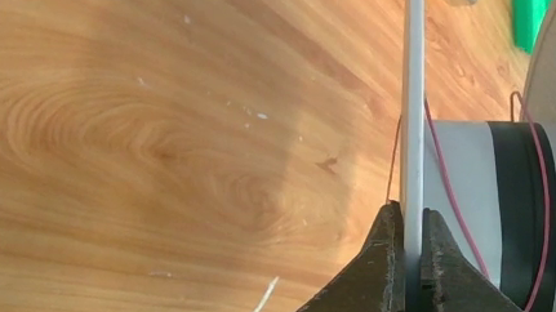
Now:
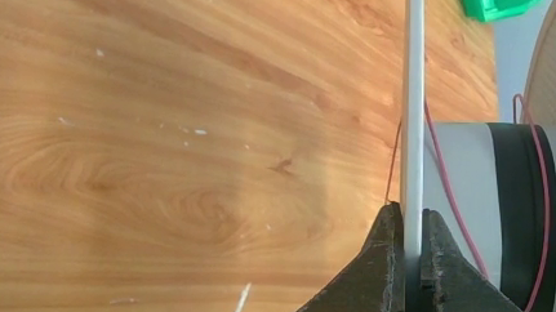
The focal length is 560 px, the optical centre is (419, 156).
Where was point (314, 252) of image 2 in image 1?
[340, 255]
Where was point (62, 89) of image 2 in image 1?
[147, 50]
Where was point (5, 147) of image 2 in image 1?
[84, 99]
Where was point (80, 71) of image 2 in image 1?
[166, 35]
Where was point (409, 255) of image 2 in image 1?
on the gripper
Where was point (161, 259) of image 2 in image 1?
[203, 238]
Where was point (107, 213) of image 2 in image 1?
[163, 182]
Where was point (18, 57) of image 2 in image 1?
[114, 10]
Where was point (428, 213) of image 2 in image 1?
on the gripper
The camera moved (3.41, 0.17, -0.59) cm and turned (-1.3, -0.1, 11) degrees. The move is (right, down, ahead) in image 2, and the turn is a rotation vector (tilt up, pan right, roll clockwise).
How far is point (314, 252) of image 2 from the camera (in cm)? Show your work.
Same point in image 1: (340, 255)
Lens distortion: small
Without the rotation = (340, 255) rotated by (1.3, 0.1, -11) degrees = (360, 255)
Shift in x = 360 - 314 = 46 px
Pixels from centre = 360 - 419 = -59 px
Depth = (focal length * move right - pixels from centre * move ahead) / shift = (560 * 3.41 - (-59) * (-0.59)) / 46 = (1909.6 - 34.81) / 46 = 1874.79 / 46 = 40.8 cm
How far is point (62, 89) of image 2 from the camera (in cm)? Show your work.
Same point in image 1: (147, 50)
Lens distortion: small
Without the rotation = (147, 50) rotated by (1.3, 0.1, -11) degrees = (131, 91)
Shift in x = 131 - 62 = 69 px
Pixels from centre = 131 - 419 = -288 px
Depth = (focal length * move right - pixels from centre * move ahead) / shift = (560 * 3.41 - (-288) * (-0.59)) / 69 = (1909.6 - 169.92) / 69 = 1739.68 / 69 = 25.2 cm
